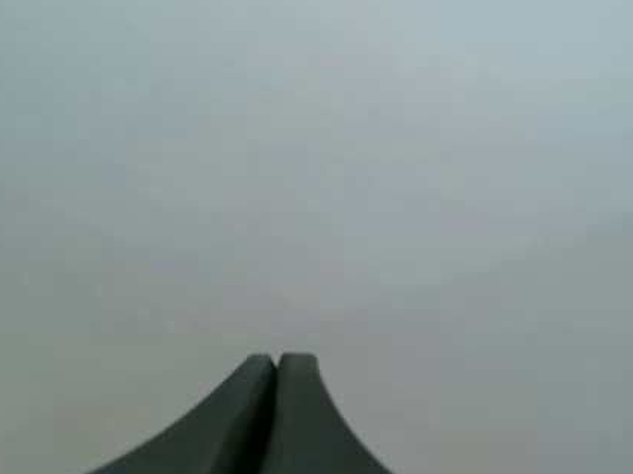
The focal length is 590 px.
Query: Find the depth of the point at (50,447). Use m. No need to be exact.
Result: Roughly 0.48 m from the viewpoint.
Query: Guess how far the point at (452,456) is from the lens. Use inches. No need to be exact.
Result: It's about 18 in away.
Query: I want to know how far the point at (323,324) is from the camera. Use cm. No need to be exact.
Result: I'd say 45 cm.
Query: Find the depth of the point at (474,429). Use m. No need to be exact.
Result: Around 0.44 m.
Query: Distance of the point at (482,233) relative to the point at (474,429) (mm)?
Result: About 148 mm.
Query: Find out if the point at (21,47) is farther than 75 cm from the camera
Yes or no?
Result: No
